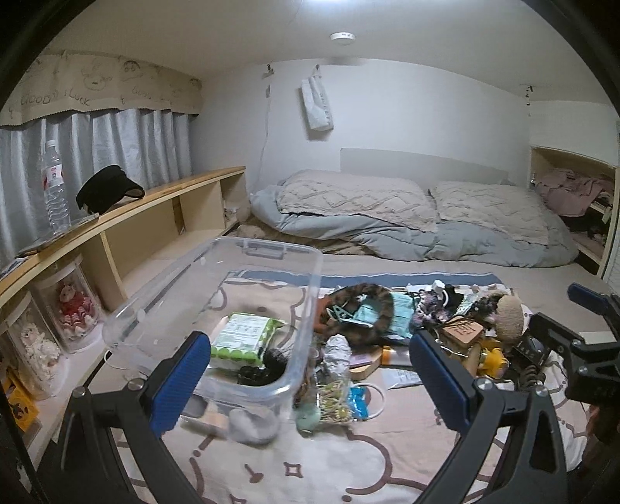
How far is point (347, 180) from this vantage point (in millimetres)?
1051

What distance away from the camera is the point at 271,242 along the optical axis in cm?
53.0

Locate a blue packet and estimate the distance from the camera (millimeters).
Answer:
(358, 401), 358 millimeters

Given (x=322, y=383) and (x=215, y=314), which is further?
(x=215, y=314)

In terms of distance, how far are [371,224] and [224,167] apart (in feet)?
3.200

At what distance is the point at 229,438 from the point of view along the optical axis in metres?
0.294

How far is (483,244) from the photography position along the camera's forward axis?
0.828 metres

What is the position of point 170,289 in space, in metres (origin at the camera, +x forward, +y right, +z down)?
(0.373, -0.245, 0.043)

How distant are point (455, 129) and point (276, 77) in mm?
1097

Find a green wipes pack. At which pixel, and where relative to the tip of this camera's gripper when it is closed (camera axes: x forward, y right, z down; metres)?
(243, 335), offset (0.313, -0.125, 0.103)

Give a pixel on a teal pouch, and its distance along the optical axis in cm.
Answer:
(399, 314), 46.7 cm

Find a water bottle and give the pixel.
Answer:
(55, 186)

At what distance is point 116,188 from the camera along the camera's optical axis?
1.452 ft

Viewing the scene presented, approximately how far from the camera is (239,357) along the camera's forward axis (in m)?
0.393

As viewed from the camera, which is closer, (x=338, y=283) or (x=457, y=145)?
(x=338, y=283)

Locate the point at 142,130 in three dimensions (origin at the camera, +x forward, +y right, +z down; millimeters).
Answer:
(768, -761, -622)

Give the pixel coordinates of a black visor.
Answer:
(108,190)

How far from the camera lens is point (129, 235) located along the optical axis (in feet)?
2.457

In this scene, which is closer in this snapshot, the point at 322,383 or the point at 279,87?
the point at 322,383

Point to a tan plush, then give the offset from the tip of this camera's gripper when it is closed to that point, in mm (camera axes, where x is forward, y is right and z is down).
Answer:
(508, 314), offset (261, 459, 78)

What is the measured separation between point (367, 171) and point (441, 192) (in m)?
0.436

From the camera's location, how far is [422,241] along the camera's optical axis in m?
0.874

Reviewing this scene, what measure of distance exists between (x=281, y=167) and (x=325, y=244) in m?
0.631
